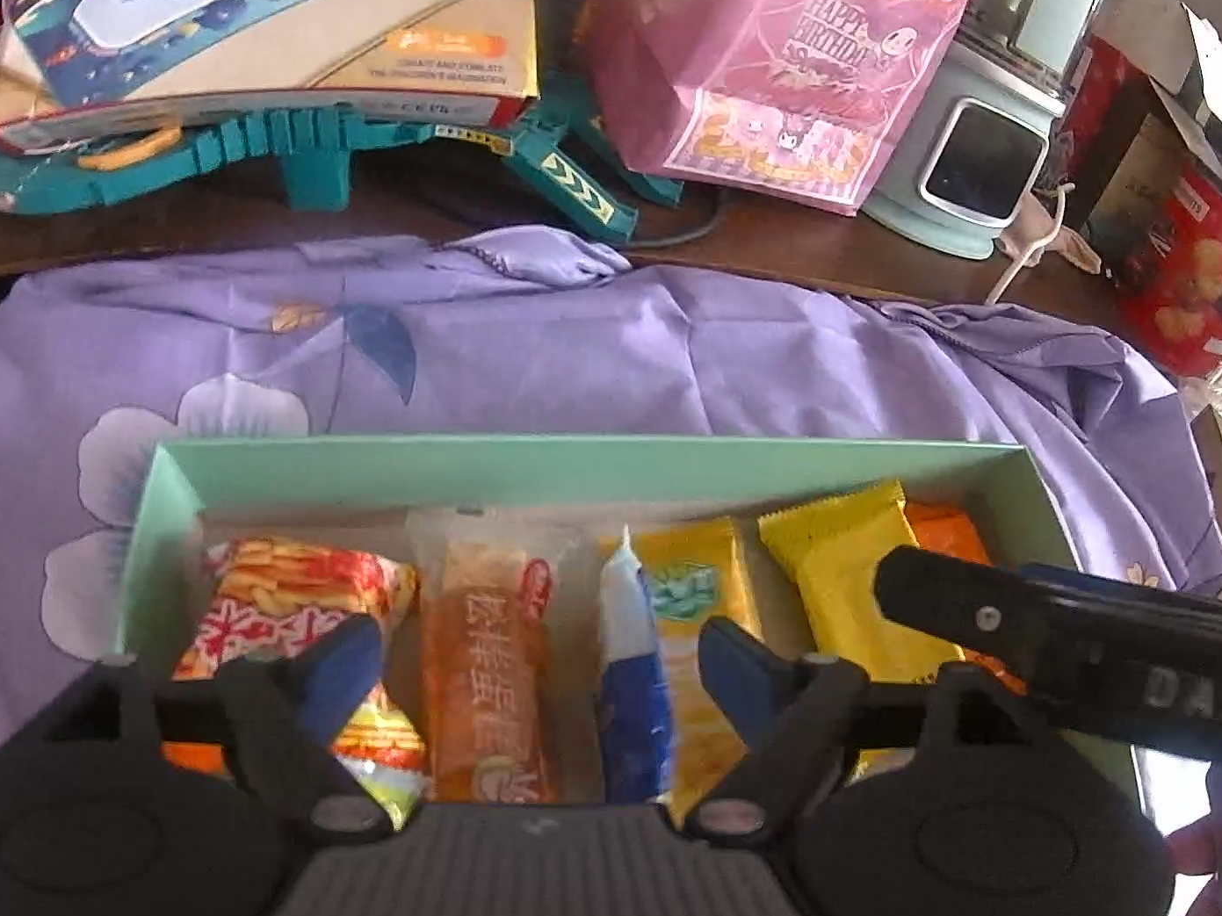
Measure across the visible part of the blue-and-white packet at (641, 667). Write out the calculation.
Real size: about 2.1 cm
Edge pixels: (602, 667), (663, 667)
Apparent size = 663 - 602 = 61 px
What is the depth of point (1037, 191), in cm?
55.1
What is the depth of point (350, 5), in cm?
26.6
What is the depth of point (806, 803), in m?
0.06
